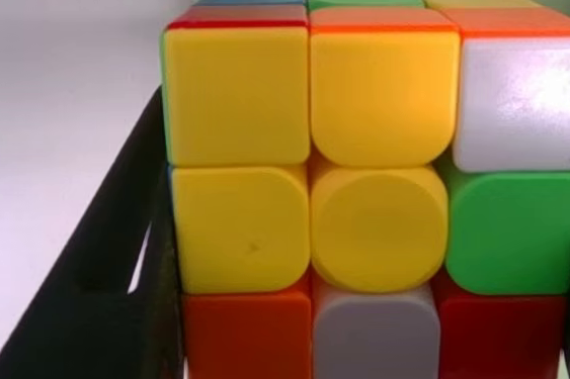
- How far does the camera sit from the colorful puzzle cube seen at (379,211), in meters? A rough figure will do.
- I'd say 0.10 m.
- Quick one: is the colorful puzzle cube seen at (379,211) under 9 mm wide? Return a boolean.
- False
